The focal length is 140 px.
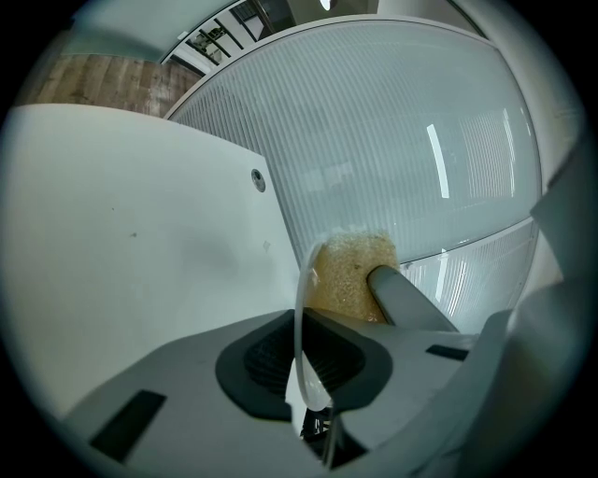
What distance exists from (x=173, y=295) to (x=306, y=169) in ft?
1.549

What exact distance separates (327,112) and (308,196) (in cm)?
29.8

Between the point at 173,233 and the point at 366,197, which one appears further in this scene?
the point at 366,197

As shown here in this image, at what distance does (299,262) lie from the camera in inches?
22.17

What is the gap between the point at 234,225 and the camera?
0.797 feet

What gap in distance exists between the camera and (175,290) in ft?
0.407

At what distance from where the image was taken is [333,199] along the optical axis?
1.510 feet

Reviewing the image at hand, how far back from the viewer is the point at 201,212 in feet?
0.584

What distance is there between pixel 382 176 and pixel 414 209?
16.3cm

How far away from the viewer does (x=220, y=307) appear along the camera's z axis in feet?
0.581

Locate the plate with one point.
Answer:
(303, 281)

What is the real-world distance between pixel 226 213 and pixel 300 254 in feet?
1.202

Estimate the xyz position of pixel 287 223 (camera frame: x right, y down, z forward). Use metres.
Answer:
(-0.039, -0.051, 0.519)

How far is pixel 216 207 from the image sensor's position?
206mm

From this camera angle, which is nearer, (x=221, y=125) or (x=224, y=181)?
(x=224, y=181)

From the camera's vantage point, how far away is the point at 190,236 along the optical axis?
156 millimetres

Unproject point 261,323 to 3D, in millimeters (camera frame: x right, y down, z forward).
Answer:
(-23, 53, 77)

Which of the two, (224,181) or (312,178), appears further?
(312,178)
